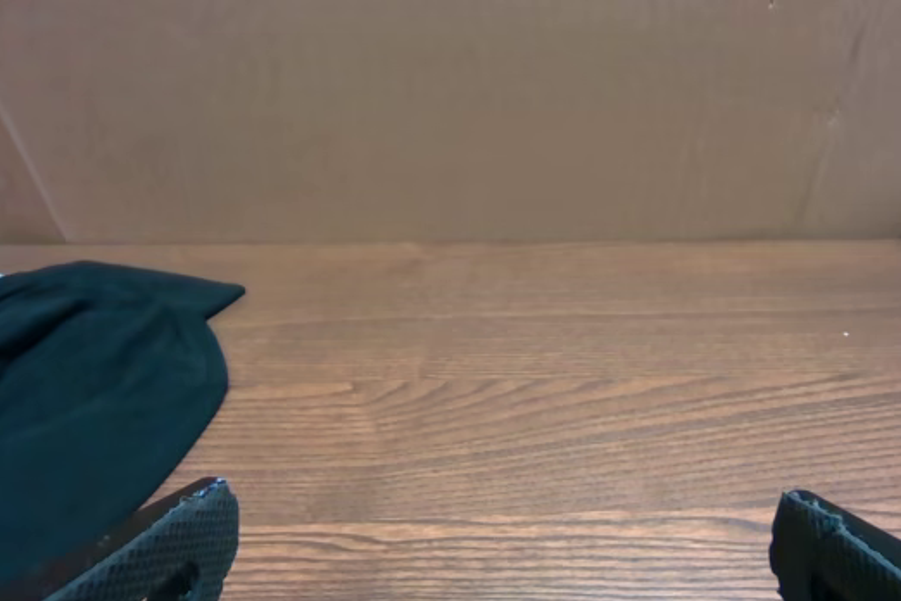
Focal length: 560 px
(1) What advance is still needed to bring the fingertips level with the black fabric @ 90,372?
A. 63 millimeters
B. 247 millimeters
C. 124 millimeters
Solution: B.
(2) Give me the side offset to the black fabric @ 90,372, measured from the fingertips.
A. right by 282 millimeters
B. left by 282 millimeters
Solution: B.
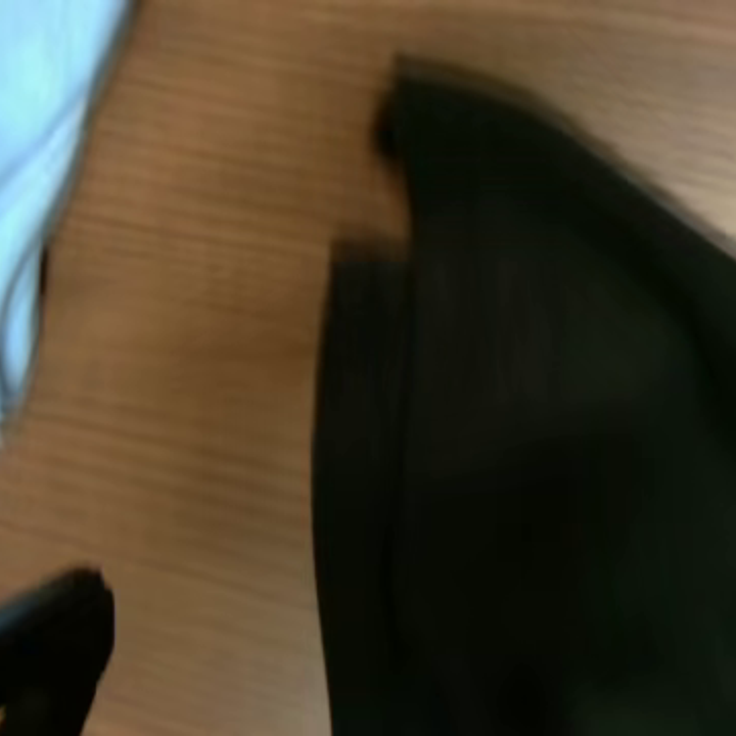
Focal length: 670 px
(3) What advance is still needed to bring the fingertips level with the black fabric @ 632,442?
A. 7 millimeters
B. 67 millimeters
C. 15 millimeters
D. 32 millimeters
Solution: B.
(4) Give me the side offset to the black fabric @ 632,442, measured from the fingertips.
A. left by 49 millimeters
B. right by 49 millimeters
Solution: B.
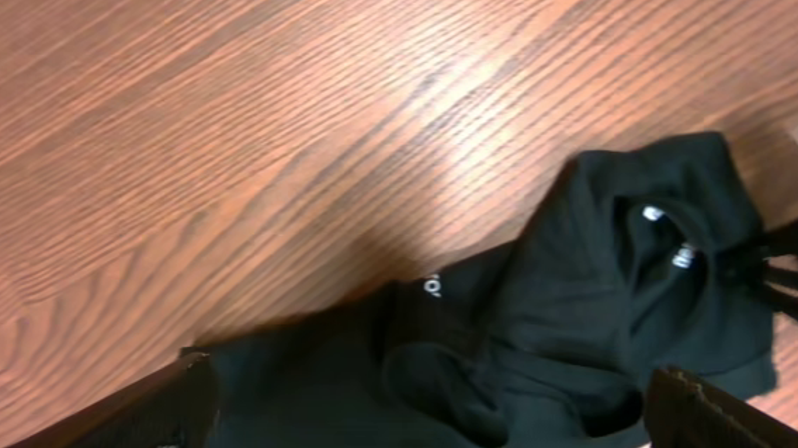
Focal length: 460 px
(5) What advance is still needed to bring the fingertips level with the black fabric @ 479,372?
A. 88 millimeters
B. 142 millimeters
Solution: B.
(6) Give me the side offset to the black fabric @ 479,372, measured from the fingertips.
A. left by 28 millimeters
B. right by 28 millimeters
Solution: B.
